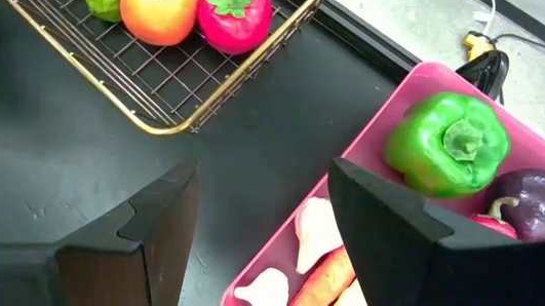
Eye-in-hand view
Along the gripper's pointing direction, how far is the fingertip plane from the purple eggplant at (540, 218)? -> About 104 millimetres, forward only.
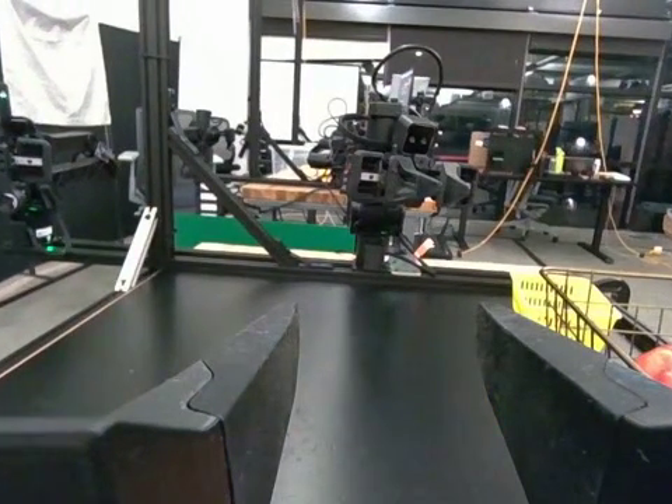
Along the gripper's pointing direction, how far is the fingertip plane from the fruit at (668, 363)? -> About 254 millimetres, forward only.
